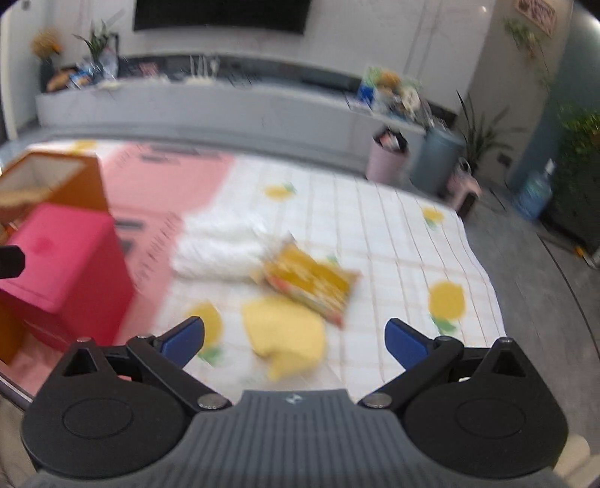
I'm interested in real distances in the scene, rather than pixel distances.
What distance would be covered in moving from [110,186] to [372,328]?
49.6 cm

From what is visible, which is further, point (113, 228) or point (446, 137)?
point (446, 137)

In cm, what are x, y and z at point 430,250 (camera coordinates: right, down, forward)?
(24.2, -0.5, 46.6)

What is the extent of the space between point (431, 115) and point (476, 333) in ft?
5.615

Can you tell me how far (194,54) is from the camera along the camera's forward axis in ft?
4.739

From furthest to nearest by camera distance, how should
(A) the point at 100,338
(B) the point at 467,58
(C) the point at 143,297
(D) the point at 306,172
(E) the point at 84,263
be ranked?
(B) the point at 467,58
(D) the point at 306,172
(C) the point at 143,297
(A) the point at 100,338
(E) the point at 84,263

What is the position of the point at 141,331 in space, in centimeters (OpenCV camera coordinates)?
(-17.0, 8.6, 27.0)

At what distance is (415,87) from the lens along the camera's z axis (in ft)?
4.837

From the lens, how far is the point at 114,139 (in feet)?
4.550

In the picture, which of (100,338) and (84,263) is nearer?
(84,263)

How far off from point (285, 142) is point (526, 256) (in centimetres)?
171.2

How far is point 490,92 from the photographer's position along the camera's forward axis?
1.390 m

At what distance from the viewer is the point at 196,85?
1.387 meters

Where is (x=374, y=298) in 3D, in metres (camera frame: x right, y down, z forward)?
(0.106, 0.061, 0.369)

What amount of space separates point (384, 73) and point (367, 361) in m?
1.751

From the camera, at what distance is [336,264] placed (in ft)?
1.319

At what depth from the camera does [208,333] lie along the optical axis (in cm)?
29.0

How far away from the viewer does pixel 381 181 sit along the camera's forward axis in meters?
1.400

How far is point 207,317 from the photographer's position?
1.000 ft

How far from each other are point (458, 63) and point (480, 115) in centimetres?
42.5

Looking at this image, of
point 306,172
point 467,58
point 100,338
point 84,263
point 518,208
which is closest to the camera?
point 84,263

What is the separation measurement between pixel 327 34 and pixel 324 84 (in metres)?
0.352

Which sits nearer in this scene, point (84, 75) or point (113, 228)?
point (113, 228)
